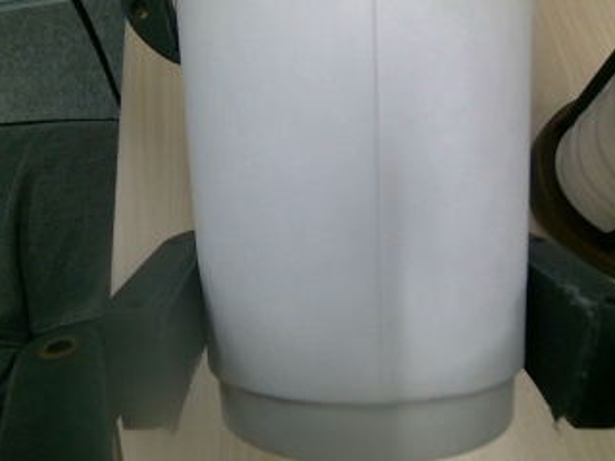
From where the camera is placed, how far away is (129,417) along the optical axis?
0.226ft

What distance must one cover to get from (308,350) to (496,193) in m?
0.04

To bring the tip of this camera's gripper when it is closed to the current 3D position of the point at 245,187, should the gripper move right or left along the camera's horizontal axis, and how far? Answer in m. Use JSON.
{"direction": "left", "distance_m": 0.020}

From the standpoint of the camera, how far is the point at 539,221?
0.21m

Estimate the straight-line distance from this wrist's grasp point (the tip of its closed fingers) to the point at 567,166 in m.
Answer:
0.15

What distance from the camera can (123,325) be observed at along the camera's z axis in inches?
2.59

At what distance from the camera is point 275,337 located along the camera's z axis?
0.07 meters

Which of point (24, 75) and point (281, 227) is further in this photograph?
point (24, 75)

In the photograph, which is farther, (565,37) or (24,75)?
(24,75)

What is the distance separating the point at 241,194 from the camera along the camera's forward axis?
0.07 meters

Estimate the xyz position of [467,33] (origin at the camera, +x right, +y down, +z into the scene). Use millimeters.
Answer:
(24, -30, 62)

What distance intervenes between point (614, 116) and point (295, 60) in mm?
168

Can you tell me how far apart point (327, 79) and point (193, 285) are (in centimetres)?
4.5

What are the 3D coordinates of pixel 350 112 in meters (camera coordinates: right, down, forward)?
(0.006, -0.018, 0.062)

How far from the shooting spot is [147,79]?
25.1 centimetres

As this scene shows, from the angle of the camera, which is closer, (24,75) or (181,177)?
(181,177)

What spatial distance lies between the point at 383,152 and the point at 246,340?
0.04m

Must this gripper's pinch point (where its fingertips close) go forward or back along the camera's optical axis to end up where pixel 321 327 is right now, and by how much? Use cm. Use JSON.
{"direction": "back", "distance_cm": 4.5}

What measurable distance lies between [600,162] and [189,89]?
0.18 meters

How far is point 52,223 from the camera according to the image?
296 millimetres

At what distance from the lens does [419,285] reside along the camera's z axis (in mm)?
66

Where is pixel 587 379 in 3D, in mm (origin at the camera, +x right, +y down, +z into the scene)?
(46, 25, 68)

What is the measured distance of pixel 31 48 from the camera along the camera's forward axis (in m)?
1.21

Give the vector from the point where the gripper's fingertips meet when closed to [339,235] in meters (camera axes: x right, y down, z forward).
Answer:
(-0.005, -0.008, -0.047)

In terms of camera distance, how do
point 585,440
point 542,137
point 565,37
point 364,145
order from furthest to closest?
point 565,37
point 542,137
point 585,440
point 364,145

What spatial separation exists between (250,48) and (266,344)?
0.05 metres

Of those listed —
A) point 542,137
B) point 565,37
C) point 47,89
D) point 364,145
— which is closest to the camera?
point 364,145
